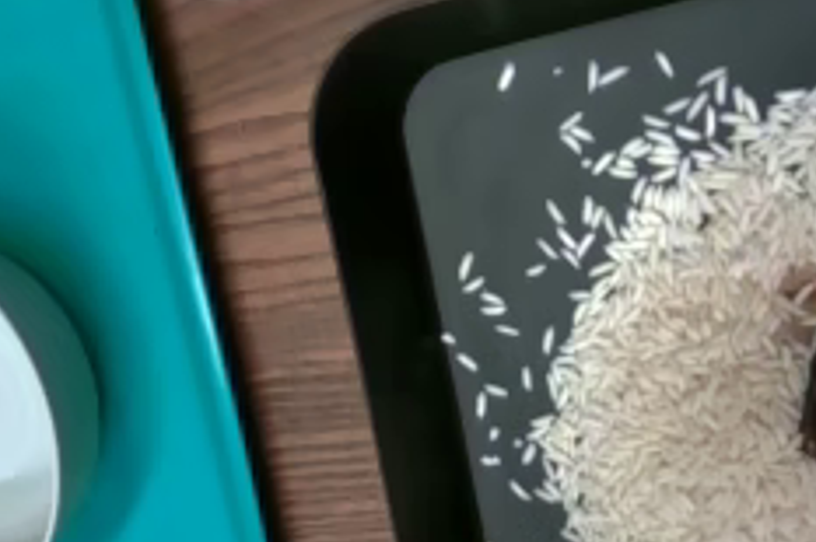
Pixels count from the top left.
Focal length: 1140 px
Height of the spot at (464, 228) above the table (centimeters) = 0.0
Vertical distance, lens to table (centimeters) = 28.1
